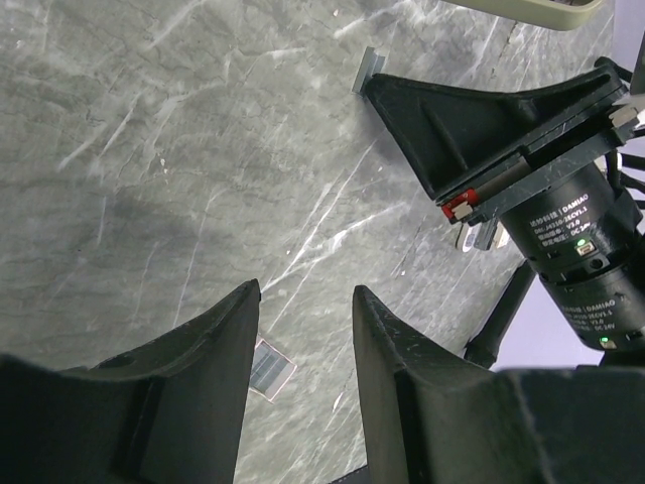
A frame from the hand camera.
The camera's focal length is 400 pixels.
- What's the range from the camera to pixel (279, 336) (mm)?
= 276
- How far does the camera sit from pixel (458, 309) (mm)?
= 547
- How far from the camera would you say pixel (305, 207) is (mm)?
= 246
